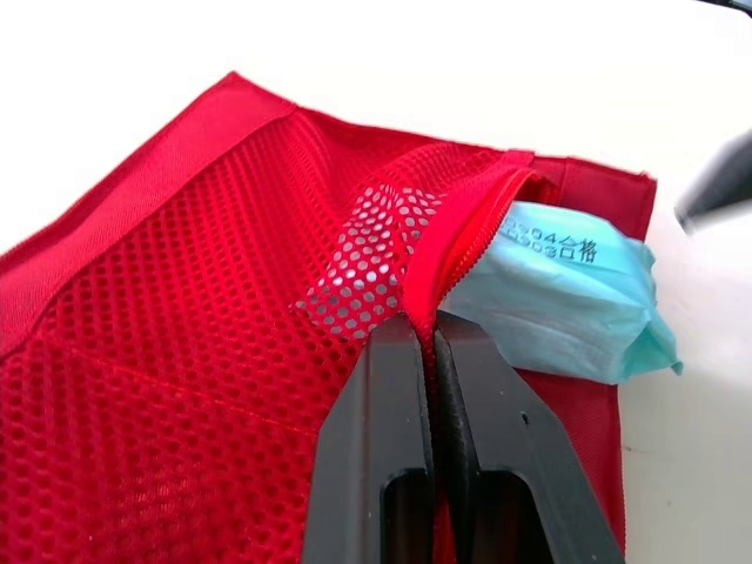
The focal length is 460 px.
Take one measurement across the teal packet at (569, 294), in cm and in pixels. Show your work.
Physical span ≈ 4.5 cm
Edge pixels: (556, 373), (584, 214)
Apparent span = √((584 − 556)² + (373 − 214)²) = 161 px
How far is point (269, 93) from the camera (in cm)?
18.6
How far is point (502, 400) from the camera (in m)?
0.065
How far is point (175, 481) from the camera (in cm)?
8.8
